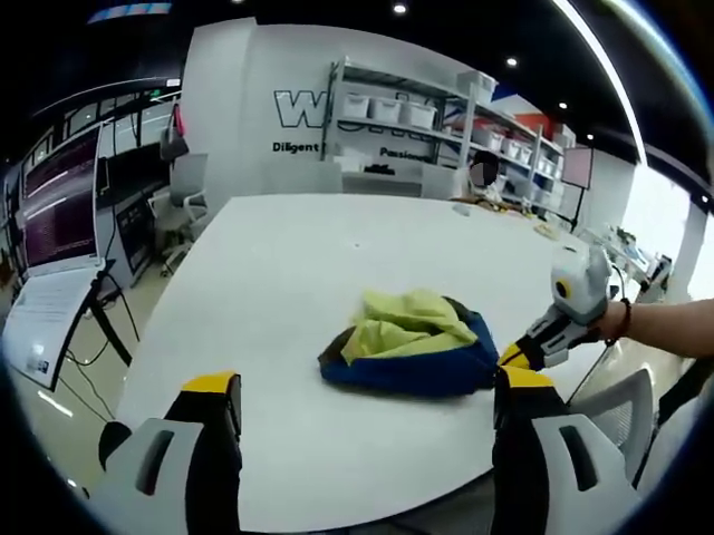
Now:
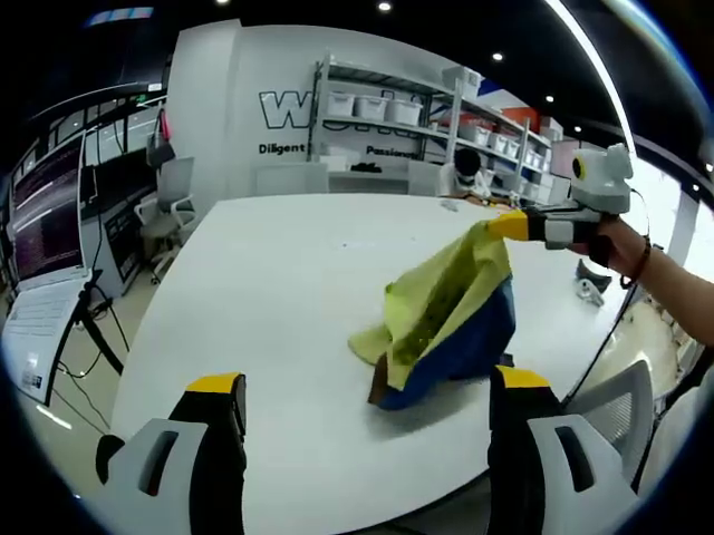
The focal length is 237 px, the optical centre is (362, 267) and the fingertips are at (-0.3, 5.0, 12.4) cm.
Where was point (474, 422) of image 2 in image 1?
[467, 426]
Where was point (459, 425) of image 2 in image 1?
[453, 427]
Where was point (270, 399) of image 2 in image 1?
[267, 395]
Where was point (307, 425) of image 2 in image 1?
[304, 422]
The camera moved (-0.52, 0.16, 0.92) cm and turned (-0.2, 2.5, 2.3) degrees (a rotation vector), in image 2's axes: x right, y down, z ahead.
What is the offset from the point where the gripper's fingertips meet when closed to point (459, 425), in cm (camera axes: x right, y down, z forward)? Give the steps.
Match in image 1: (453, 427)
Lens distortion: too large to triangulate
Depth ≈ 23.5 cm
Right of the camera ≈ 12.4 cm
Down from the camera ≈ 20.3 cm
Offset = (right, down, depth) - fingertips = (12.4, 20.3, 23.5) - (-0.3, 5.0, 12.4) = (12.7, 15.3, 11.1) cm
Between the fingers? no
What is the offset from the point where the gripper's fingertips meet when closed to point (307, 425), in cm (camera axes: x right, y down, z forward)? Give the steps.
Match in image 1: (304, 422)
Lens distortion: too large to triangulate
Depth ≈ 22.8 cm
Right of the camera ≈ -6.4 cm
Down from the camera ≈ 18.6 cm
Offset = (right, down, depth) - fingertips = (-6.4, 18.6, 22.8) - (-0.3, 5.0, 12.4) = (-6.1, 13.6, 10.4) cm
Between the fingers? no
